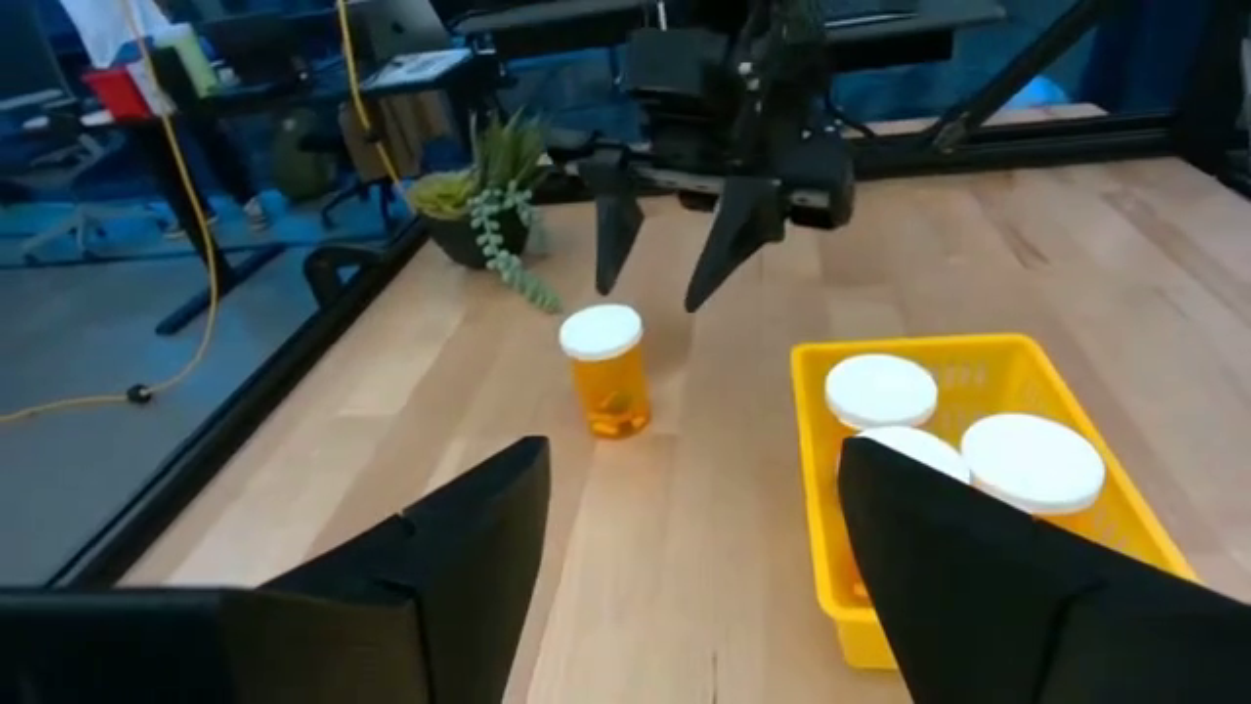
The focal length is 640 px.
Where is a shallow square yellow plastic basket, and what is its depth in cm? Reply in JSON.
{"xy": [992, 370], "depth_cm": 31.2}
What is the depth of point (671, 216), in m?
0.627
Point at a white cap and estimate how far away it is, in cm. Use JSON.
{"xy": [1036, 466], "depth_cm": 23.2}
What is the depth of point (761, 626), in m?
0.266
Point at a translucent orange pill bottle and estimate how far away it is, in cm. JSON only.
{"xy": [601, 331], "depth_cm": 34.8}
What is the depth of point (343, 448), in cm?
40.2
